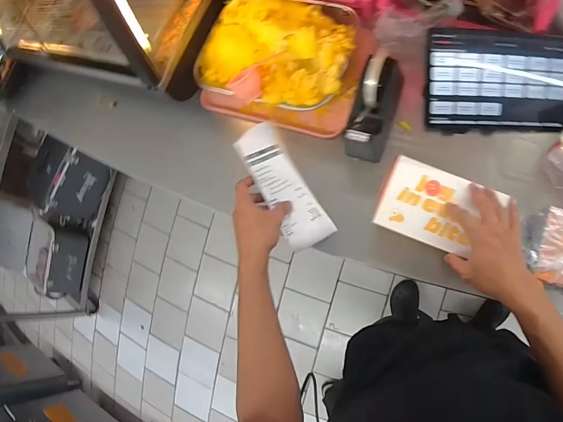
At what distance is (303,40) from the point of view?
1.829 feet

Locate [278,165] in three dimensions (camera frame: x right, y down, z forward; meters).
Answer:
(-0.006, -0.074, 0.608)

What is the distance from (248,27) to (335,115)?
22.9 centimetres

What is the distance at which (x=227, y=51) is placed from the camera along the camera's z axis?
628 mm

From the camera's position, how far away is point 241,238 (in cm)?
52.6

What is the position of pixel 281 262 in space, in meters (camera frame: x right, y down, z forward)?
(-0.005, 0.208, 1.513)

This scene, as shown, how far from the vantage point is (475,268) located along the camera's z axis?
406mm

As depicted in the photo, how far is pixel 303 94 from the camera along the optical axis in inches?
22.64

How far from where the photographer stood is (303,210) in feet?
1.967

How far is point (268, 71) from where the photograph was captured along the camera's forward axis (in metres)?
0.577

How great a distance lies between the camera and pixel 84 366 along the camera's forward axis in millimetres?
2006

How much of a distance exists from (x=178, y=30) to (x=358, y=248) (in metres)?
0.500

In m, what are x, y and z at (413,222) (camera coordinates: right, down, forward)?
(0.187, 0.019, 0.504)

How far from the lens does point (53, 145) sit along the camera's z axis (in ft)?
4.290

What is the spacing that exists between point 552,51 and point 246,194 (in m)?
0.525
